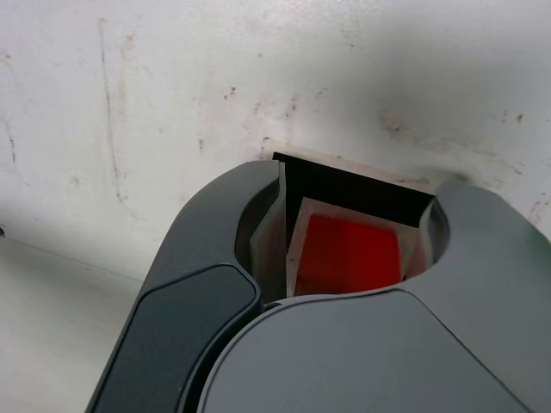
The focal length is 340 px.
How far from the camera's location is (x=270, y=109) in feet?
0.45

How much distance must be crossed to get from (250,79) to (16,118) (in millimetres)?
124

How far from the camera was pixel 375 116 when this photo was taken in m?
0.13

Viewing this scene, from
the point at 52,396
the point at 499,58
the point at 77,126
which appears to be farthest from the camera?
the point at 52,396

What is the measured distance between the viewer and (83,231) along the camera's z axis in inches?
7.86

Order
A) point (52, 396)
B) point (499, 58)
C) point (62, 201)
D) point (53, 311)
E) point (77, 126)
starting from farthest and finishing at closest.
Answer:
point (52, 396) → point (53, 311) → point (62, 201) → point (77, 126) → point (499, 58)

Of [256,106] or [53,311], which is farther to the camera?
[53,311]

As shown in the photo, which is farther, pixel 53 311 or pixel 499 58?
pixel 53 311

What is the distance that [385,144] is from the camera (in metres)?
0.14

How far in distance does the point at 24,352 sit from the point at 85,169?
22.9 cm

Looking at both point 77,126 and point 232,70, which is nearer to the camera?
point 232,70

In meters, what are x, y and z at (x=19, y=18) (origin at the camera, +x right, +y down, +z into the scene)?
(-0.106, -0.079, 0.139)

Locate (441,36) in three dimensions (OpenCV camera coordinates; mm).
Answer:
(57, -57, 112)

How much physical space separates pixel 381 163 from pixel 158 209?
0.12 metres

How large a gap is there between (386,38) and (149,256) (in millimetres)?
166

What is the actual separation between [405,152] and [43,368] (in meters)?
0.36

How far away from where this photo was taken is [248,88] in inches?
5.32

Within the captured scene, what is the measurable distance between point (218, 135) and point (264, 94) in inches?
1.12

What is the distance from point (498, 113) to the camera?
0.12 meters

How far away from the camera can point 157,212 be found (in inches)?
7.07

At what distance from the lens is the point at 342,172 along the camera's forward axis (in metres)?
0.15

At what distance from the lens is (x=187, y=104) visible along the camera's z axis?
5.68 inches

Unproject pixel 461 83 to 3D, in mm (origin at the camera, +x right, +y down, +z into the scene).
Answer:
(67, -44, 118)
